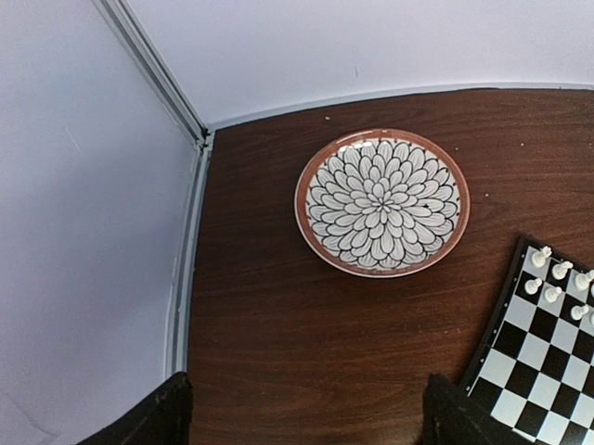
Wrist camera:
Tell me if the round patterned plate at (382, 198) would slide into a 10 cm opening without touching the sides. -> Nope.
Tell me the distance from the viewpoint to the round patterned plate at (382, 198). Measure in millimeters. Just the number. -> 379
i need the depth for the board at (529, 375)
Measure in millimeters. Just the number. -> 240
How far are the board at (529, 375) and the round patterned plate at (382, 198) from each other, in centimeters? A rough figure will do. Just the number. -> 27
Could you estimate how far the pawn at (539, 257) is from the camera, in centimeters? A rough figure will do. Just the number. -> 29
